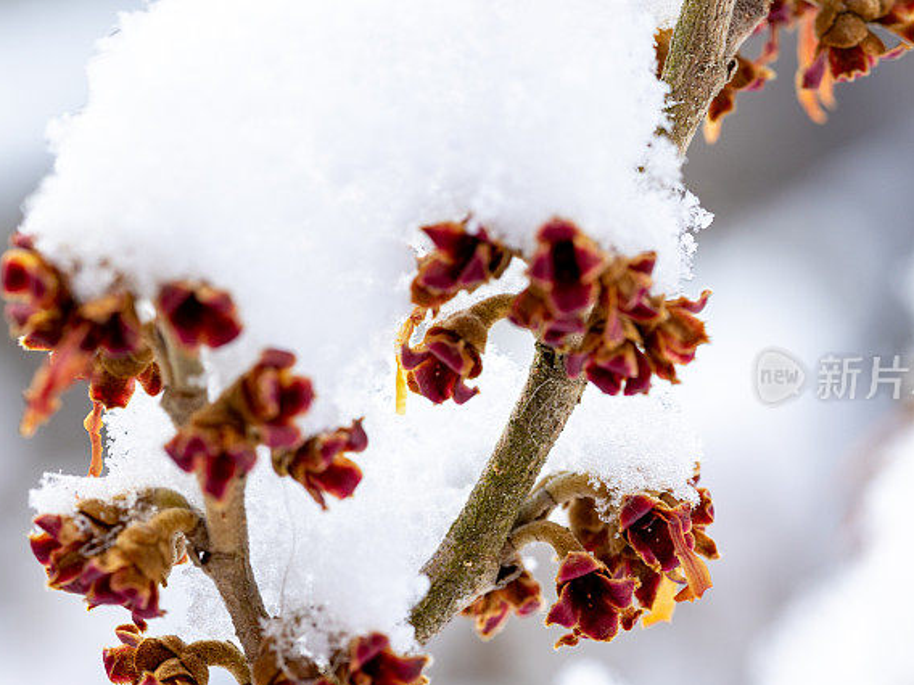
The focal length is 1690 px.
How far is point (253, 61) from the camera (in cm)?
11.7
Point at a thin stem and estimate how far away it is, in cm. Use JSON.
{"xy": [222, 516], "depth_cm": 12.0}
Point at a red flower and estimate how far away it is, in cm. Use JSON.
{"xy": [73, 336], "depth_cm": 10.9}
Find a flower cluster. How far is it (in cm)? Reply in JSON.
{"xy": [554, 312], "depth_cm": 11.2}
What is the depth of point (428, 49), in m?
0.12
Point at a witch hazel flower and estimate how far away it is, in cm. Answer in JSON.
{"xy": [618, 553], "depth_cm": 13.2}
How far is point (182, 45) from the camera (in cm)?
11.7
